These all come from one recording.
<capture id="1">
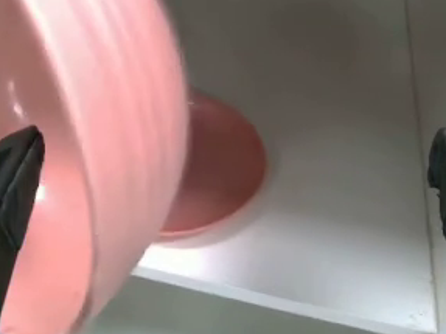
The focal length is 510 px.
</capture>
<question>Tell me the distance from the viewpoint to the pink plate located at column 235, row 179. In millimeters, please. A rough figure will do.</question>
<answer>~397 mm.</answer>
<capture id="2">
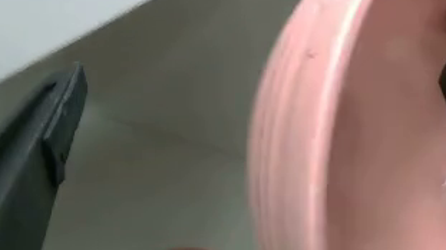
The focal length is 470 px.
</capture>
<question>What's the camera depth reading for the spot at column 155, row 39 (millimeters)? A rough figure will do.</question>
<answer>~509 mm.</answer>
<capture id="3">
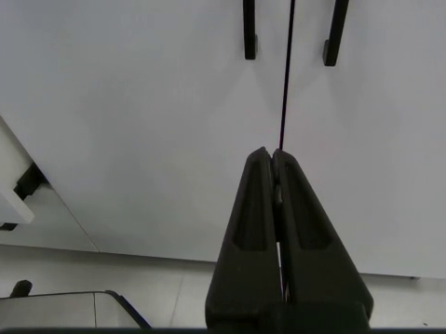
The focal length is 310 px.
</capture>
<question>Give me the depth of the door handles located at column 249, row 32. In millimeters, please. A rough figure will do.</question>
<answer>~263 mm.</answer>
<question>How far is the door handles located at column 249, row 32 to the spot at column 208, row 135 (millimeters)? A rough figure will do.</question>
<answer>~153 mm.</answer>
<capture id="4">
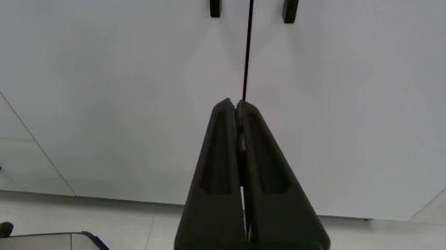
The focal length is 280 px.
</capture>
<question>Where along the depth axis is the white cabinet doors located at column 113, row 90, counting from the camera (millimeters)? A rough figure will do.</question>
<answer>~396 mm.</answer>
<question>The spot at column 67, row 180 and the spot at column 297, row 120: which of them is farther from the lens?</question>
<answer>The spot at column 67, row 180.</answer>
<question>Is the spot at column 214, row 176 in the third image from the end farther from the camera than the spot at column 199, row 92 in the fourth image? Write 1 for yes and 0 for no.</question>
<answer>1</answer>
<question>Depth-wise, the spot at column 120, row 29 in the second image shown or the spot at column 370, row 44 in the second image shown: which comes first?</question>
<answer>The spot at column 370, row 44 in the second image shown.</answer>
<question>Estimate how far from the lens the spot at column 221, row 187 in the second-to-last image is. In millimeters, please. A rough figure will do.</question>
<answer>~458 mm.</answer>
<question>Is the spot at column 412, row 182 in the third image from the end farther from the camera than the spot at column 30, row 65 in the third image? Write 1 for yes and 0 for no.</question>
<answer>0</answer>
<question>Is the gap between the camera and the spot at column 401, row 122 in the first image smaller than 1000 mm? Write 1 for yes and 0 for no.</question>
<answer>1</answer>
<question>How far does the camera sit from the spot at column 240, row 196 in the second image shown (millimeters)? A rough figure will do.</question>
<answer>~506 mm.</answer>
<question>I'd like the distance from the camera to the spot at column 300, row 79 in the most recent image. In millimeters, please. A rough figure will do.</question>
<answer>~354 mm.</answer>
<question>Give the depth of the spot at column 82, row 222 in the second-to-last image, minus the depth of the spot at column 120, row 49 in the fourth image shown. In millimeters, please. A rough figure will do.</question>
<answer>263 mm.</answer>
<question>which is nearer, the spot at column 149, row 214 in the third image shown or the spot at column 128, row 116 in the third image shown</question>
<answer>The spot at column 128, row 116 in the third image shown.</answer>
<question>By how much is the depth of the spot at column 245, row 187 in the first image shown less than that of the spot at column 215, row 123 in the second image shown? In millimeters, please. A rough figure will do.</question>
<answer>134 mm.</answer>
